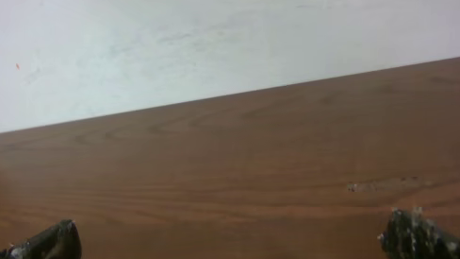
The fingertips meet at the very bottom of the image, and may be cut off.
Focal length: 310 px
(1) Need depth of the wooden side board near 198,185 from the camera.
Solution: about 39.9 centimeters
(2) how much to nudge the hand left or right for the wooden side board near 198,185
Solution: left: 3.4 centimeters
